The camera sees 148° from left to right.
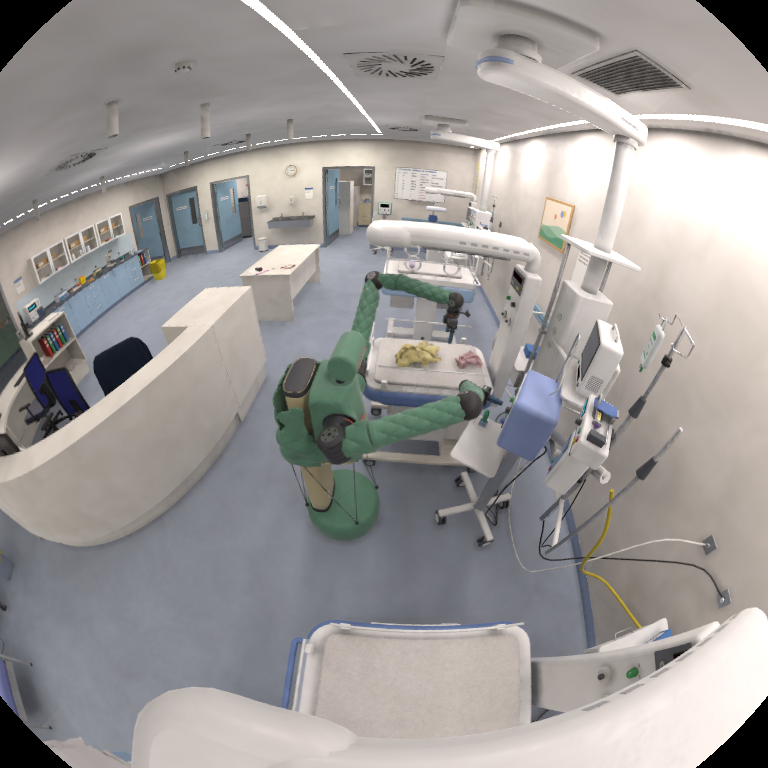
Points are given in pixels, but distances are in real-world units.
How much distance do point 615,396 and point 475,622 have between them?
5.920 feet

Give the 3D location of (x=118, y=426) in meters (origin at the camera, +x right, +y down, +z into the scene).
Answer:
(-1.639, 0.262, 1.313)

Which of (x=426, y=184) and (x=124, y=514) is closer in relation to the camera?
(x=124, y=514)

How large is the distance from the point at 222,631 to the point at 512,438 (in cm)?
216.6

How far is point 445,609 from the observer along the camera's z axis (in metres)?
1.544

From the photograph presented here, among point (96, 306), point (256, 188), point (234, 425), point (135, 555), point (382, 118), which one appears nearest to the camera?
point (135, 555)

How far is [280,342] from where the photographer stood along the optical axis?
3.745 m

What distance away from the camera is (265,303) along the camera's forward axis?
3.981m

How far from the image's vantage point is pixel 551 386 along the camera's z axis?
1292mm

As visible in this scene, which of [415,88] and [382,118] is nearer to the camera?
[415,88]

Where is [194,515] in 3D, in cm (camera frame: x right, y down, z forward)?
(-152.6, 105.9, 190.2)

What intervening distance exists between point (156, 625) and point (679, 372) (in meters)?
3.673

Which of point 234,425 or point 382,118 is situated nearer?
point 234,425

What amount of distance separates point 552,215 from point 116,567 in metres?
5.205

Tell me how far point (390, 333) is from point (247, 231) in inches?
355.32

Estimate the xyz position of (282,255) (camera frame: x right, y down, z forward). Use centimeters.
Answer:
(-164.6, -208.4, 434.1)

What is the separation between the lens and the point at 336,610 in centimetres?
152.3

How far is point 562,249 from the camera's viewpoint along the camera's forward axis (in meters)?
2.322

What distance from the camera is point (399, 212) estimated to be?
651.2 centimetres

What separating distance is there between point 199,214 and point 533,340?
895.5 centimetres

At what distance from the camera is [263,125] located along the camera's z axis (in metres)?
2.803

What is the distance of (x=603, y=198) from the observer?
158.2 cm

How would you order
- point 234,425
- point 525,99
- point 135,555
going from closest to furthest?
1. point 525,99
2. point 135,555
3. point 234,425
